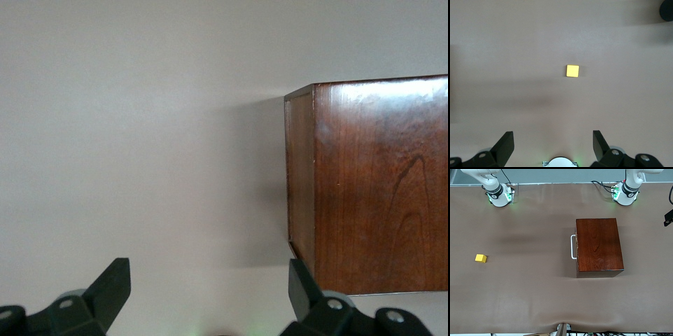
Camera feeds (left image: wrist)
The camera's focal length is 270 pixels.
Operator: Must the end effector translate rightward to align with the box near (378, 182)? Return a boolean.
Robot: true
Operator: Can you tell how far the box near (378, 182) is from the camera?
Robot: Roughly 41.0 centimetres from the viewpoint.
